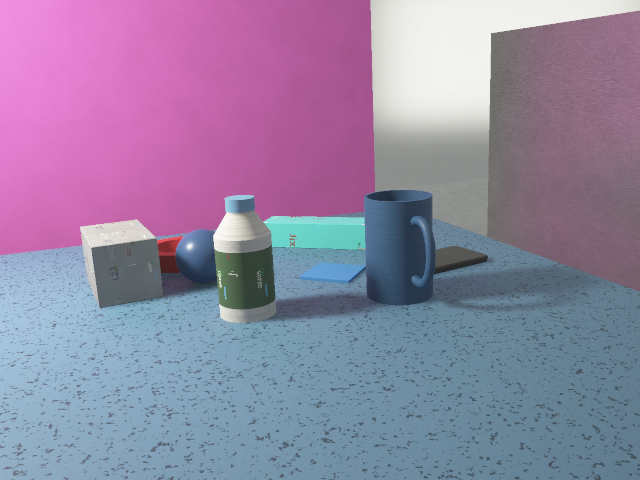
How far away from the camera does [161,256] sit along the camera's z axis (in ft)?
2.690

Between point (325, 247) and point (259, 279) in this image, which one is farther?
point (325, 247)

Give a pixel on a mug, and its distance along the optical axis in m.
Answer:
(399,246), 0.651 m

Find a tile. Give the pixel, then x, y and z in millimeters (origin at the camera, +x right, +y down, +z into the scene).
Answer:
(333, 272), at (17, 41, 780)

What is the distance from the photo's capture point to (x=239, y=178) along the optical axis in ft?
3.988

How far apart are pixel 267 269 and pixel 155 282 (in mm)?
162

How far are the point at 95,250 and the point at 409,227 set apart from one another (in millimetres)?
342

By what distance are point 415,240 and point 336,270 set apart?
16.2 centimetres

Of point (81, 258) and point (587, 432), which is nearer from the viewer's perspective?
point (587, 432)

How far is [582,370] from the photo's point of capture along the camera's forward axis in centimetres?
50.2

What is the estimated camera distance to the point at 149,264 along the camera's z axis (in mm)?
715

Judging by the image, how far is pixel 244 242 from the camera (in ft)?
2.024

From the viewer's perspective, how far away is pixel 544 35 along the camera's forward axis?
3.425 ft

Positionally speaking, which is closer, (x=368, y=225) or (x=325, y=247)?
(x=368, y=225)

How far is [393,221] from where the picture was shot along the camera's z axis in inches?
25.41

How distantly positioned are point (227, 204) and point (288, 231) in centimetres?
29.4

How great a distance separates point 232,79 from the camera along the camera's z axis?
3.841 ft

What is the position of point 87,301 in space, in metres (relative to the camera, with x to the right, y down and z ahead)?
(-0.270, 0.072, 0.727)

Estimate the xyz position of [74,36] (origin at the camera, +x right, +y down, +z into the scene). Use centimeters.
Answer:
(-41.9, -34.7, 106.6)
